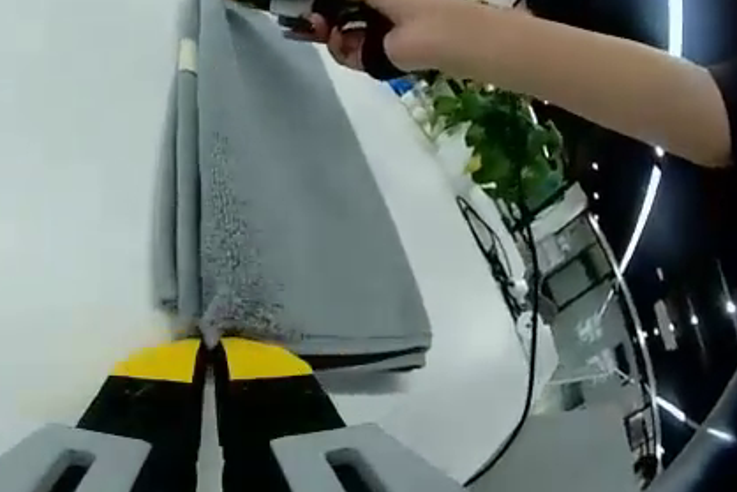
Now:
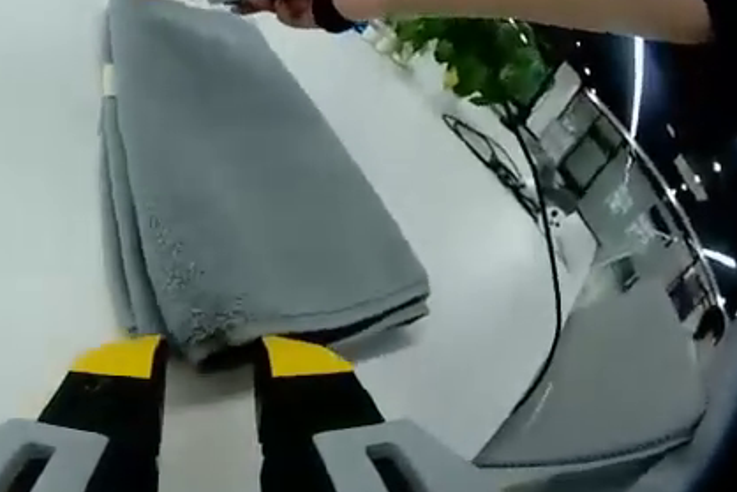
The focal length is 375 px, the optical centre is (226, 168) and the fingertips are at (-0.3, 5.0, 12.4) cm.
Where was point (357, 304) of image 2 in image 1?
[368, 337]
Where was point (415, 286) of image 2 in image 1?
[420, 337]
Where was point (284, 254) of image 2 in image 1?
[327, 267]
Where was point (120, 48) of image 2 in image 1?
[207, 29]
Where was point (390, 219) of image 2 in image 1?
[409, 271]
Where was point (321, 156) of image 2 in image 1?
[359, 193]
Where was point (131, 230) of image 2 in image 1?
[191, 200]
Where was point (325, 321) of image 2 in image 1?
[338, 346]
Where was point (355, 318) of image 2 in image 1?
[364, 350]
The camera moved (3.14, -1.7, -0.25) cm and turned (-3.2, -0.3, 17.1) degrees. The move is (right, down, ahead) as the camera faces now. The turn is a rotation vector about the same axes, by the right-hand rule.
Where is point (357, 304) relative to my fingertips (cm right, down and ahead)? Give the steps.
Match in image 1: (368, 337)
Lens distortion: too large to triangulate
Depth by eye ~ 16.2 cm
Right of the camera ~ 6.2 cm
Down from the camera ~ 6.5 cm
Offset = (right, down, depth) - fingertips = (6.2, 6.5, 16.2) - (-0.3, 5.0, 12.4) = (6.5, 1.5, 3.8) cm
Between the fingers? no
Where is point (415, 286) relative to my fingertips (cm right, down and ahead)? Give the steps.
Match in image 1: (420, 337)
Lens distortion: too large to triangulate
Depth by eye ~ 18.5 cm
Right of the camera ~ 10.7 cm
Down from the camera ~ 6.7 cm
Offset = (right, down, depth) - fingertips = (10.7, 6.7, 18.5) - (-0.3, 5.0, 12.4) = (11.0, 1.7, 6.1) cm
Between the fingers? no
